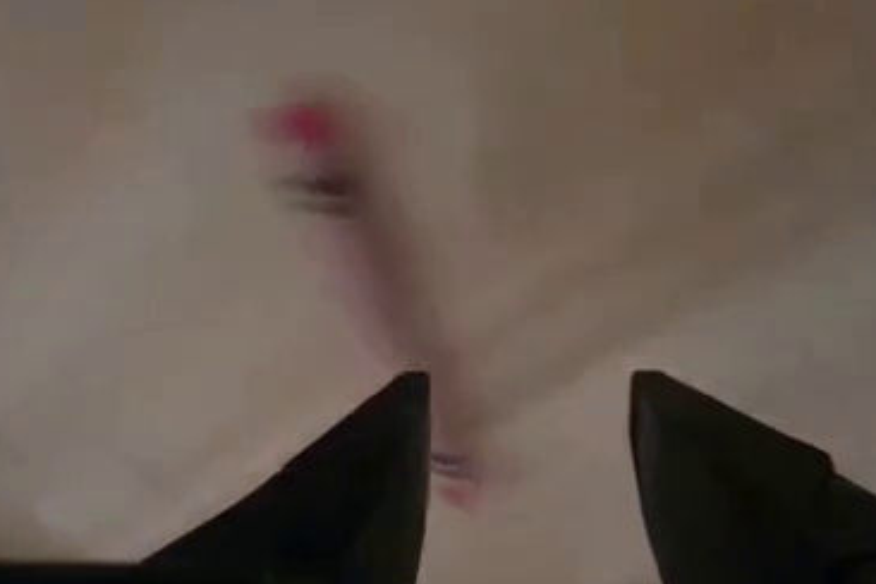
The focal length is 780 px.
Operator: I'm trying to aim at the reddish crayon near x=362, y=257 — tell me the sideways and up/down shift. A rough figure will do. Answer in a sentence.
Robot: The planar move that aligns the end effector with the reddish crayon near x=362, y=257 is 3 cm to the left and 2 cm up.
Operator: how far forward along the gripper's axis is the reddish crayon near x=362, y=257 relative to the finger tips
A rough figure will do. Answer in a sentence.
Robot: Ignoring sideways offset, the reddish crayon near x=362, y=257 is ahead of the fingertips along the gripper's axis by 2 cm.
